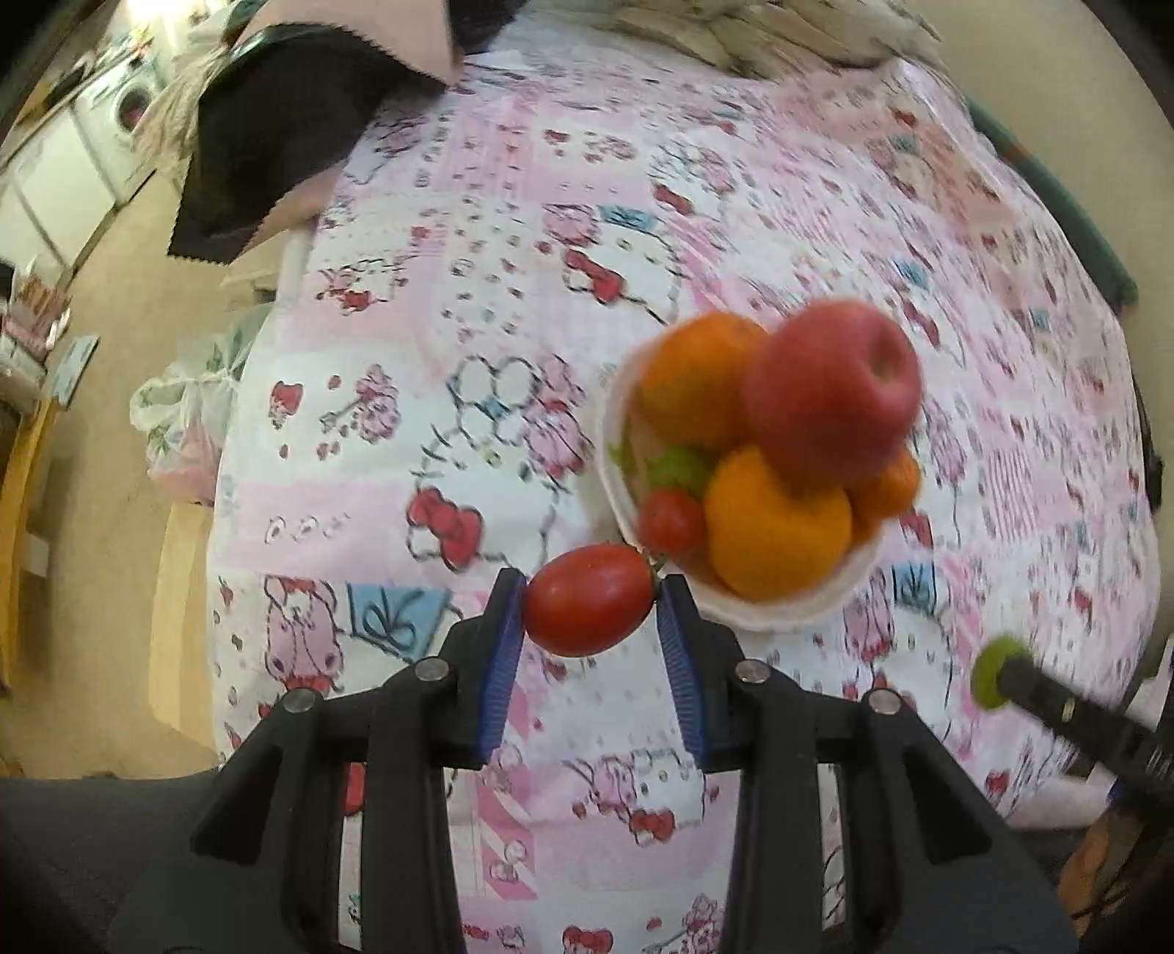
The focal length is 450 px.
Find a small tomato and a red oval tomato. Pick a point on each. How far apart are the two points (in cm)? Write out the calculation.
Small tomato: pixel (670, 519), depth ≈ 20.9 cm
Red oval tomato: pixel (589, 599), depth ≈ 11.2 cm
Gap in the image plane ≈ 3.9 cm
Depth gap = 20.9 − 11.2 = 9.7 cm
Total distance = √(gap in the image plane² + depth gap²) = √(3.9² + 9.7²) = 10.5 cm
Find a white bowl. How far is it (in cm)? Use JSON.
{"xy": [778, 613], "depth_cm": 21.5}
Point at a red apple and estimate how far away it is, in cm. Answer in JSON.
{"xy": [833, 393], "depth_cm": 14.6}
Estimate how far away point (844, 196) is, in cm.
41.6
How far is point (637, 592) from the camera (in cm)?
11.6
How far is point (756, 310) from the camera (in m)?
0.320
